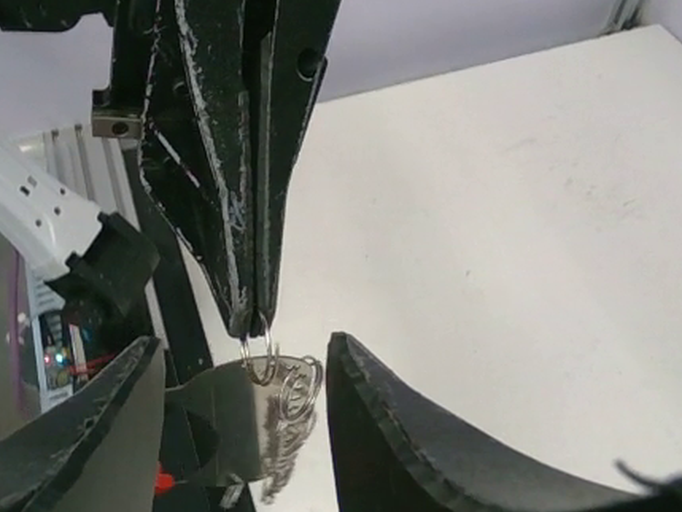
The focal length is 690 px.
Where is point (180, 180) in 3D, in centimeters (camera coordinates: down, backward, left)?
(-2.6, -22.9, 5.5)

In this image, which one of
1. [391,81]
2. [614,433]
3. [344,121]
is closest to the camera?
[614,433]

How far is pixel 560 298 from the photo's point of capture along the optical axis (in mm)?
704

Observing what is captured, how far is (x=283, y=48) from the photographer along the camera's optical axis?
0.657 feet

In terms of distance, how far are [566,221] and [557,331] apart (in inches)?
5.54

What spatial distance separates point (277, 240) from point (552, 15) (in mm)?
882

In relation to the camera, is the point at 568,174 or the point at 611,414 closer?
the point at 611,414

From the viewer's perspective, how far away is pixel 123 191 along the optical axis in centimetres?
76.6

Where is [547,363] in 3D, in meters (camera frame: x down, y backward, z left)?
(0.099, -0.659, -0.187)

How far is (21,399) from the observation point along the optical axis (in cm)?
60.5

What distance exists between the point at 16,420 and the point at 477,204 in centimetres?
52.1

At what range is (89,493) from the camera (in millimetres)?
75

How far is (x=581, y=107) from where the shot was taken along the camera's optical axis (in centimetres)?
87.3

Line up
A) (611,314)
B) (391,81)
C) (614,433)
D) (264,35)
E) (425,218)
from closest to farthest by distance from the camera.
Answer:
(264,35), (614,433), (611,314), (425,218), (391,81)

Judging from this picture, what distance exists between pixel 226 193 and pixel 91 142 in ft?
2.246

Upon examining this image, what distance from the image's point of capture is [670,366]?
66.6 centimetres

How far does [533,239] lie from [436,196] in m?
0.111

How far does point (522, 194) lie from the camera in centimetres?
78.5

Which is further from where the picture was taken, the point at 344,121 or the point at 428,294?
the point at 344,121

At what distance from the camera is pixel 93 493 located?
7.7 cm

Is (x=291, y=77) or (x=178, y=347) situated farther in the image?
(x=178, y=347)

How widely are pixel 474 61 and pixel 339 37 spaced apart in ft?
0.727

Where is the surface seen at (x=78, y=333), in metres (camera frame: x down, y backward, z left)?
(0.076, -0.648, 0.259)
